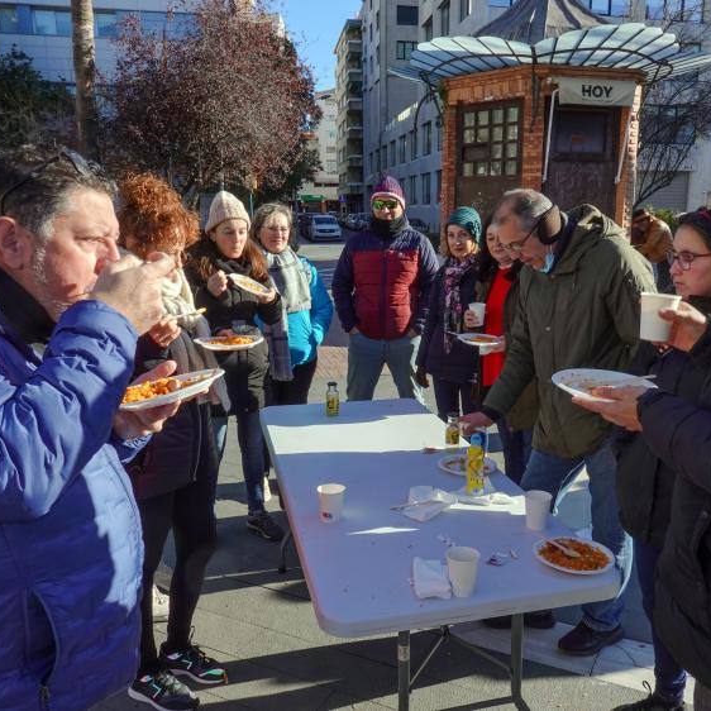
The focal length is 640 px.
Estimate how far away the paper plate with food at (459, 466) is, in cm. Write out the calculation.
Edges: (438, 465), (496, 465)
Real span ~ 24.8 cm
Span in pixels = 496 - 438 = 58 px
Depth = focal length * real span / span in pixels = 640 * 24.8 / 58 = 273.7 cm
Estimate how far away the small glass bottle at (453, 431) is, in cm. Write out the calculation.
Edges: (454, 413), (452, 446)
Real span ~ 15.4 cm
Span in pixels = sqrt((454 - 452)**2 + (446 - 413)**2) = 33 px
Depth = focal length * real span / span in pixels = 640 * 15.4 / 33 = 298.7 cm
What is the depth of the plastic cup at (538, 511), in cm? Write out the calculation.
Edges: (538, 490), (538, 532)
Real span ~ 14.5 cm
Span in pixels = 532 - 490 = 42 px
Depth = focal length * real span / span in pixels = 640 * 14.5 / 42 = 221.0 cm
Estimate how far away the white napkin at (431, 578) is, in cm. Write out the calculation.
Edges: (431, 559), (431, 599)
Real span ~ 11.4 cm
Span in pixels = 599 - 559 = 40 px
Depth = focal length * real span / span in pixels = 640 * 11.4 / 40 = 182.4 cm
